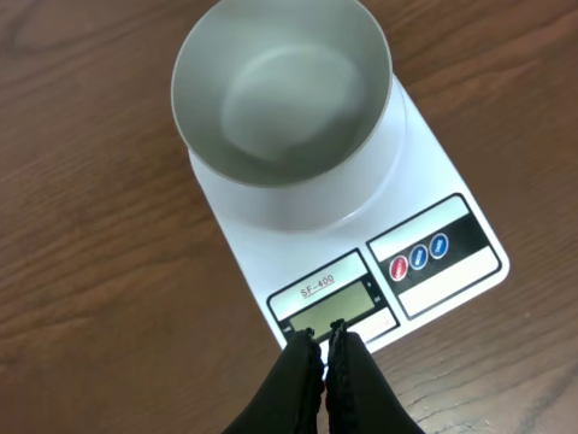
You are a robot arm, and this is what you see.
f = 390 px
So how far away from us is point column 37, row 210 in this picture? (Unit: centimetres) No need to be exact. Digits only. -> 33
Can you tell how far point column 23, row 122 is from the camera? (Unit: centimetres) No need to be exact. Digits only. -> 35
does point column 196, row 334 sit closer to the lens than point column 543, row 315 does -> No.
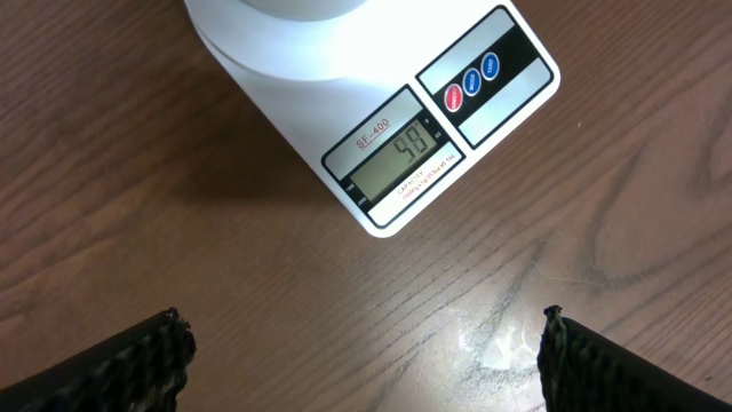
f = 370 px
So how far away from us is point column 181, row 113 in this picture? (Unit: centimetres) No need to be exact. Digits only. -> 23
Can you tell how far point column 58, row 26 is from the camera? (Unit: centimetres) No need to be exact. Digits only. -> 23
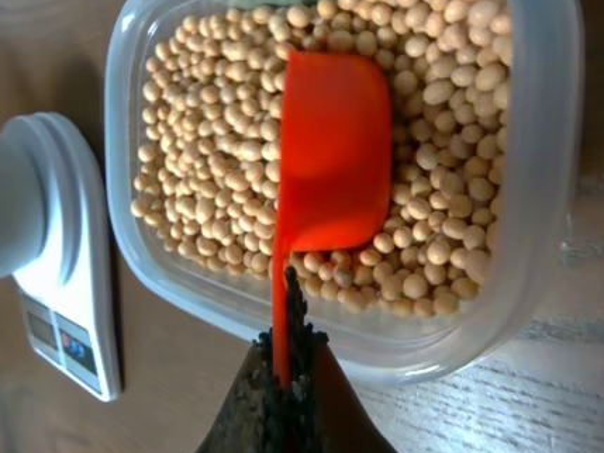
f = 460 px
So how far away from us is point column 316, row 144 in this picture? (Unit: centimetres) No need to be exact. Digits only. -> 12
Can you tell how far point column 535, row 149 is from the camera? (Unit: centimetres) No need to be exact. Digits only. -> 9
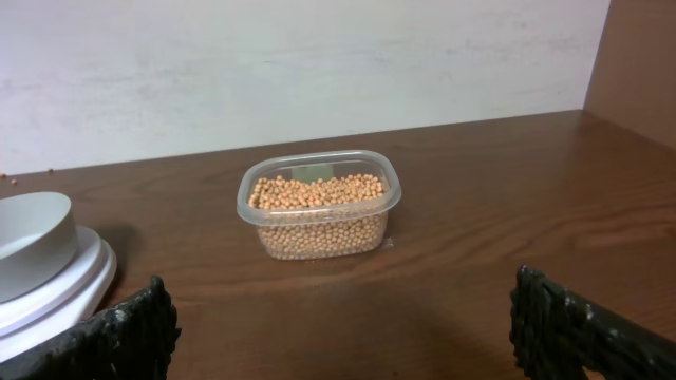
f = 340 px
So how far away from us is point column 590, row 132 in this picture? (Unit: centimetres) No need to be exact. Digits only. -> 58
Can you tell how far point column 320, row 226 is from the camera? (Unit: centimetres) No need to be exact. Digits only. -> 32
